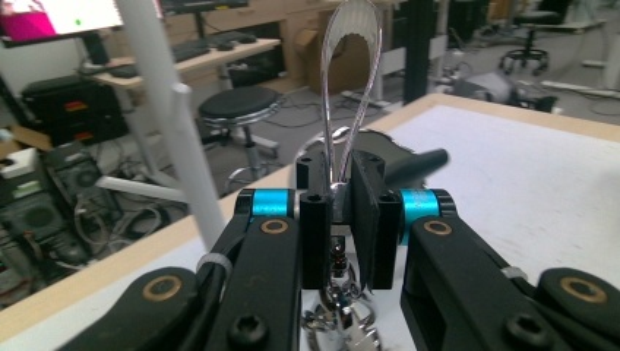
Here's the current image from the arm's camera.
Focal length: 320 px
Operator: Could you estimate how far the spot at (78,103) is from the camera? Tell me briefly.
Robot: It's about 2.30 m away.
Operator: In this picture, how far from the camera is the spot at (506,15)? Tell me briefly.
Robot: It's 3.41 m away.
Operator: depth of the spot at (27,215)
Tell me briefly.
Robot: Its depth is about 1.13 m.
Operator: The spot at (133,227) — depth? Tell me briefly.
Robot: 1.49 m from the camera.
Operator: what is the distance from camera to the spot at (301,136) minus the distance to the spot at (578,176)
Tell me briefly.
Robot: 1.78 m farther.
Operator: How far is the spot at (224,154) from me, looking through this camera? Tell me briefly.
Robot: About 2.08 m.
Operator: Let me check the distance from the spot at (301,136) to the spot at (578,176). Tell me briefly.
Robot: Around 1.85 m.
